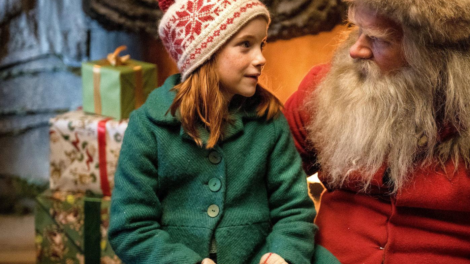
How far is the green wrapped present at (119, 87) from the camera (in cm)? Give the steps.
Edge pixels: (82, 82), (157, 82)
Physical span ≈ 25.4 cm
Apparent span = 157 - 82 = 75 px
Focal length ≈ 560 px
Depth = focal length * physical span / apparent span = 560 * 25.4 / 75 = 189.7 cm
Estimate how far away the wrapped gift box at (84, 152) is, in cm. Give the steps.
Edge pixels: (81, 110), (81, 191)
Physical span ≈ 27.0 cm
Apparent span = 191 - 110 = 81 px
Depth = focal length * physical span / apparent span = 560 * 27.0 / 81 = 186.7 cm
